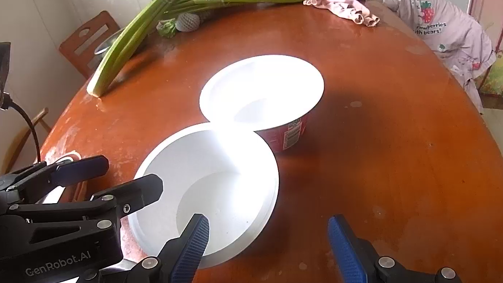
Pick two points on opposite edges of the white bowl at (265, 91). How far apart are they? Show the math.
True span ≈ 10.9 cm
Opposite edges: (199, 106), (323, 79)
Apparent span = √((323 - 199)² + (106 - 79)²) = 127 px
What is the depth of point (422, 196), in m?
0.163
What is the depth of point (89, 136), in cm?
28.7
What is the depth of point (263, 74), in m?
0.223
